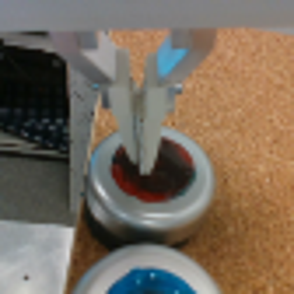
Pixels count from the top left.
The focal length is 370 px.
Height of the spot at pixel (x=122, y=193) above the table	1.5 inches
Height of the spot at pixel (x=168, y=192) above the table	1.5 inches
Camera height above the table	7.4 inches
